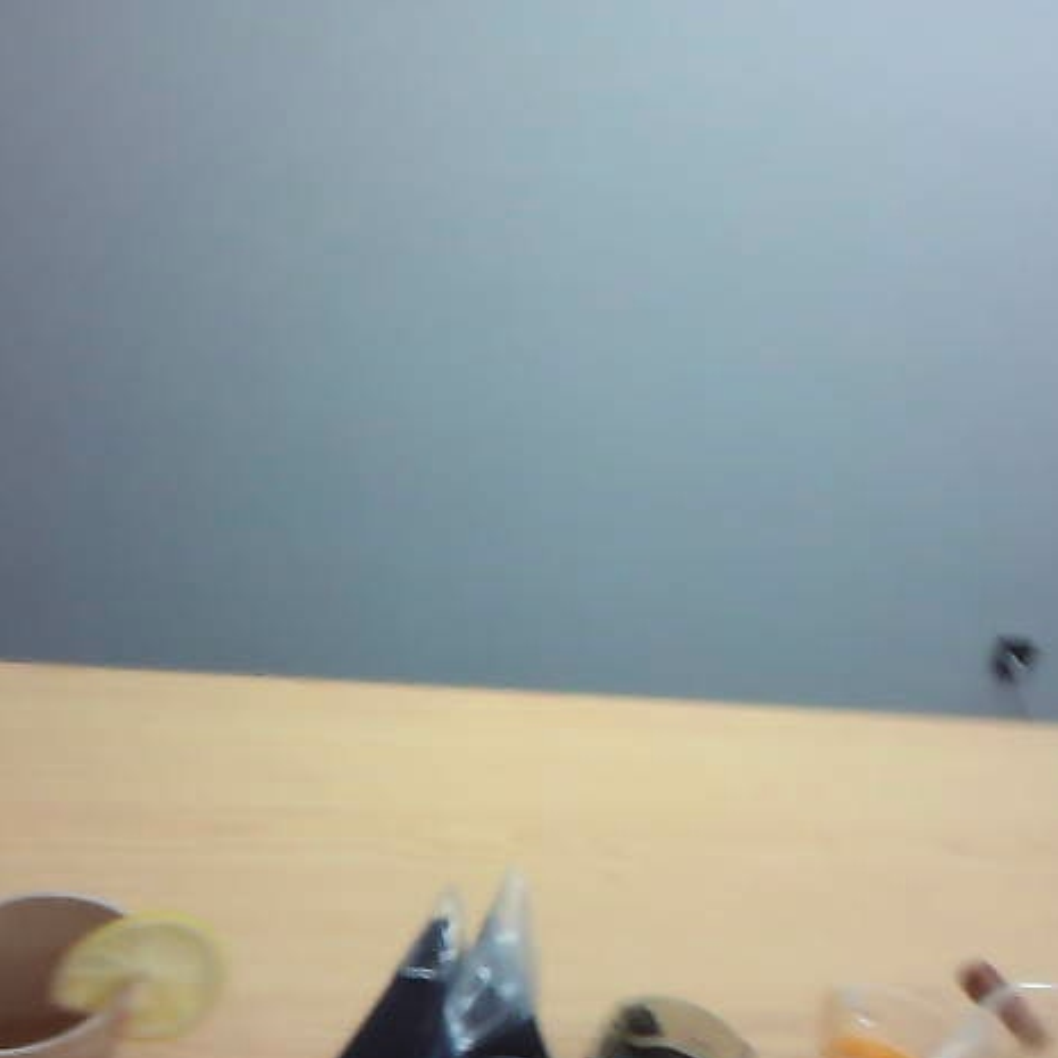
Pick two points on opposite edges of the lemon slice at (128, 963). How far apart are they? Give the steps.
Actual size ≈ 5.1 cm
Edge pixels: (78, 940), (212, 1002)
Size in the image = sqrt((212 - 78)^2 + (1002 - 940)^2) = 148 px
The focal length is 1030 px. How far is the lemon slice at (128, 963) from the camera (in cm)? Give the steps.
Depth = focal length * actual size / size in the image = 1030 * 5.1 / 148 = 35.5 cm
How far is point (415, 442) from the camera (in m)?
1.797
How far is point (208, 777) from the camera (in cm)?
62.9
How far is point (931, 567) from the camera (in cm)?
218.9
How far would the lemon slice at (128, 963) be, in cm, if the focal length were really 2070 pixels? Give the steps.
Depth = focal length * actual size / size in the image = 2070 * 5.1 / 148 = 71.3 cm
